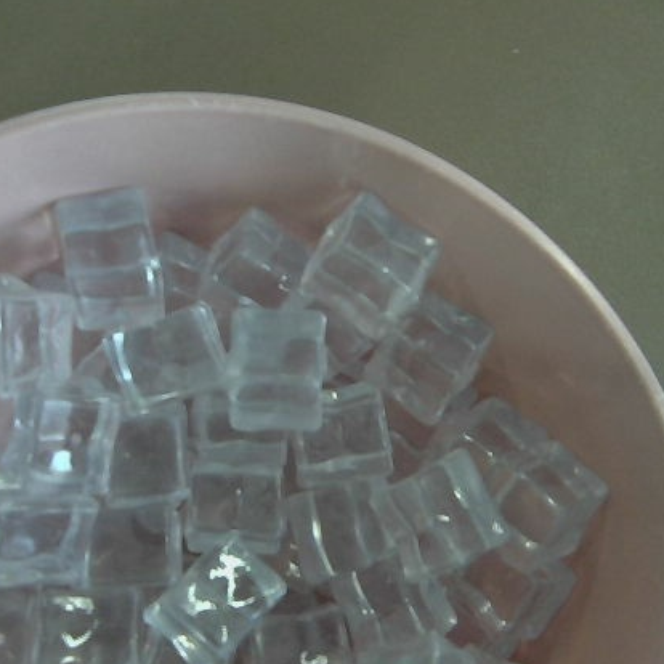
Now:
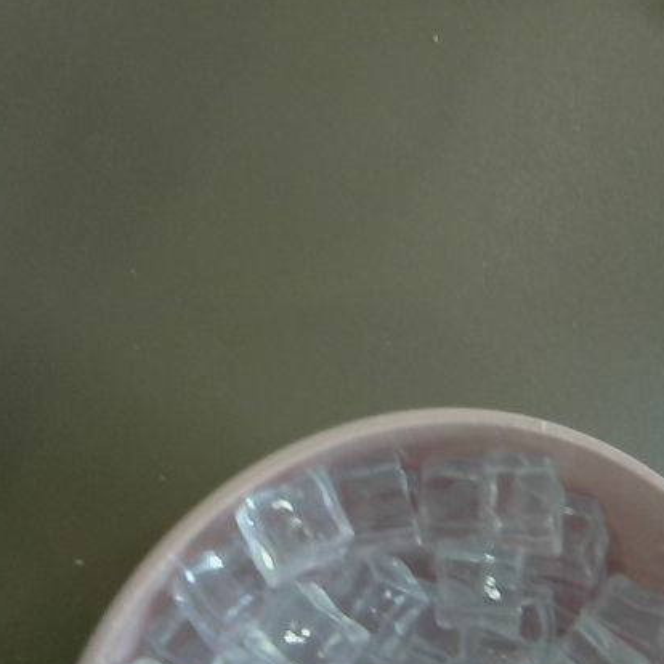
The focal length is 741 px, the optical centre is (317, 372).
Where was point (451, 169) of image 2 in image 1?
[363, 64]
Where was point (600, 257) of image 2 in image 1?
[521, 187]
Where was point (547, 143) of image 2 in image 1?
[479, 57]
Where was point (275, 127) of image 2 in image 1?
out of view
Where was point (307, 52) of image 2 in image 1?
out of view
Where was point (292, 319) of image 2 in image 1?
hidden
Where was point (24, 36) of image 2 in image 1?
out of view
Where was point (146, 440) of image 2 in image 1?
out of view
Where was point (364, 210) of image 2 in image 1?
[255, 90]
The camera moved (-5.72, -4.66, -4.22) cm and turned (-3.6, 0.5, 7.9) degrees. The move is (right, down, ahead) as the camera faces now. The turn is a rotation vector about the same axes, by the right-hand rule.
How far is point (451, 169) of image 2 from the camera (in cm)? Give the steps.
In image 1: (363, 64)
Lens distortion: small
Without the rotation = (363, 64) rotated by (3.6, -0.5, -7.9) degrees = (311, 5)
Shift in y = 5 - 169 = -164 px
Pixels from centre = 5 - 372 = -367 px
Depth = (focal length * move down - pixels from centre * move ahead) / shift = (741 * (-4.66) - (-367) * (-4.22)) / (-164) = (-3453.06 - 1548.74) / (-164) = -5001.8 / (-164) = 30.5 cm
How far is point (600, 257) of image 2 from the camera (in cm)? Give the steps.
In image 1: (521, 187)
Lens distortion: small
Without the rotation = (521, 187) rotated by (3.6, -0.5, -7.9) degrees = (487, 111)
Shift in y = 111 - 257 = -146 px
Pixels from centre = 111 - 372 = -261 px
Depth = (focal length * move down - pixels from centre * move ahead) / shift = (741 * (-4.66) - (-261) * (-4.22)) / (-146) = (-3453.06 - 1101.42) / (-146) = -4554.48 / (-146) = 31.2 cm
